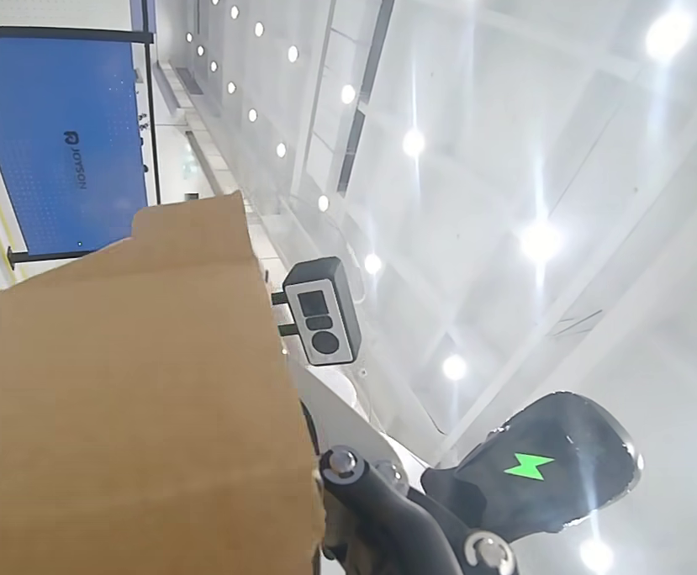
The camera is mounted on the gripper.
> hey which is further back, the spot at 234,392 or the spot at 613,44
The spot at 613,44
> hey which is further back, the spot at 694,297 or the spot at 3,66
The spot at 694,297
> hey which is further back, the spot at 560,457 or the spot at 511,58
The spot at 511,58
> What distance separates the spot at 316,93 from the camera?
About 670 centimetres
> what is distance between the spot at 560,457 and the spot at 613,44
About 484 centimetres
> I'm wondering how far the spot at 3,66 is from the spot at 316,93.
About 504 centimetres
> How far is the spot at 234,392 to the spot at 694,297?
About 482 centimetres
